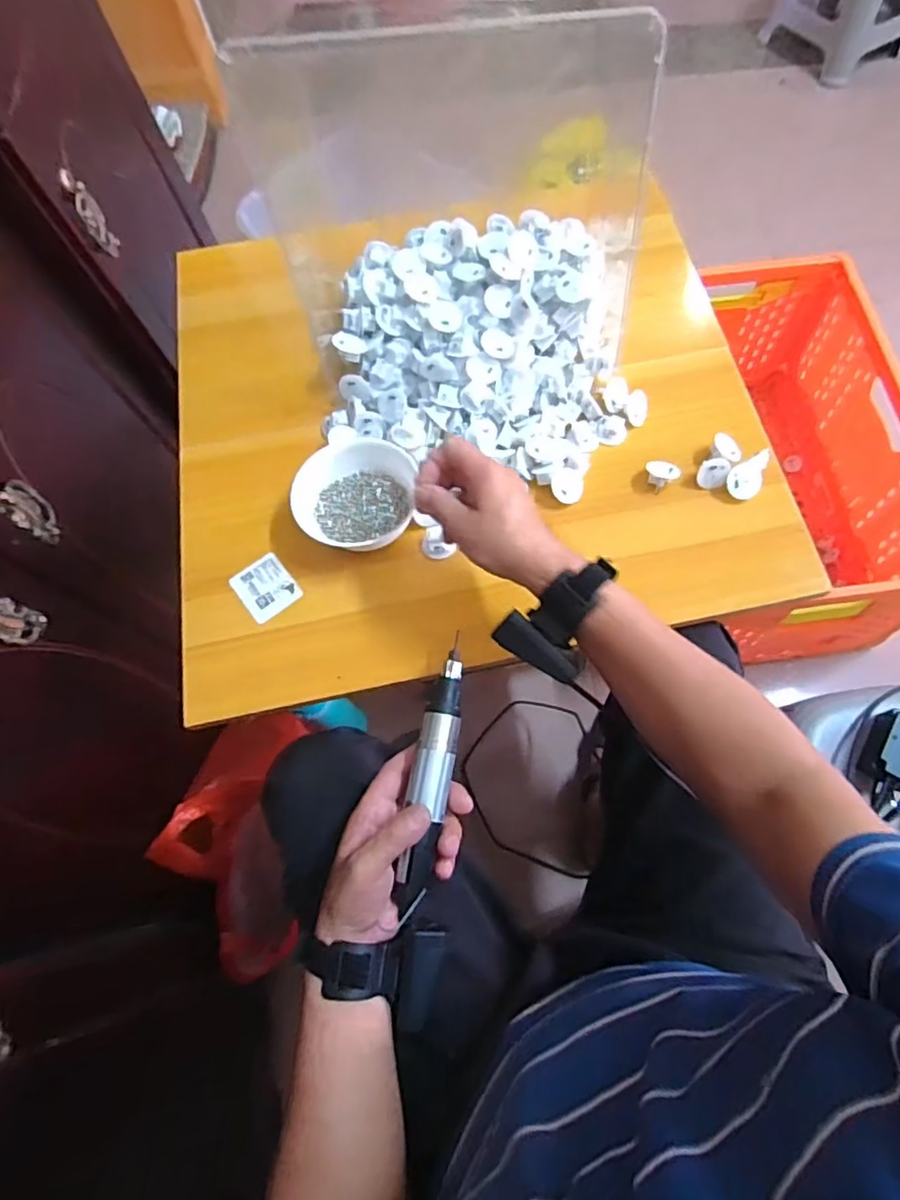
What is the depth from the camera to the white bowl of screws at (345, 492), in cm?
58.7
